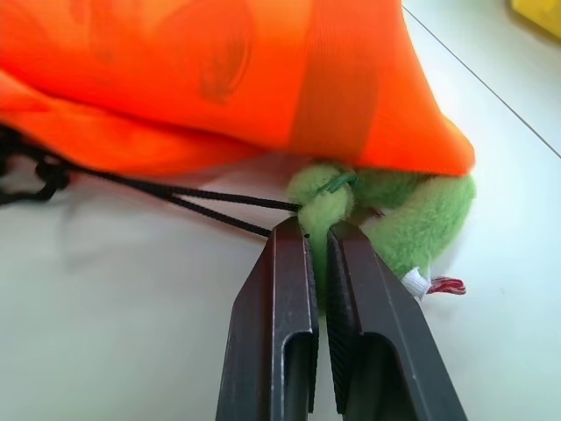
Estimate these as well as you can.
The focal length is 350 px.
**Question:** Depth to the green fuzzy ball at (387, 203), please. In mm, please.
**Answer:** 104 millimeters.

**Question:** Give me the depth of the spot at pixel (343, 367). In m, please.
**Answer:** 0.07 meters.

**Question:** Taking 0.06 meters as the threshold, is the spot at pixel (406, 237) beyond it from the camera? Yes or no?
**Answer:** Yes.

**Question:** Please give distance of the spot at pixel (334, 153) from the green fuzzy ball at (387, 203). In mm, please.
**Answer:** 23 millimeters.

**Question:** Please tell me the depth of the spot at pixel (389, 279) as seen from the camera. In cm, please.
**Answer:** 7 centimeters.

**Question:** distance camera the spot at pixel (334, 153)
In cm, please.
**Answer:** 10 centimeters.

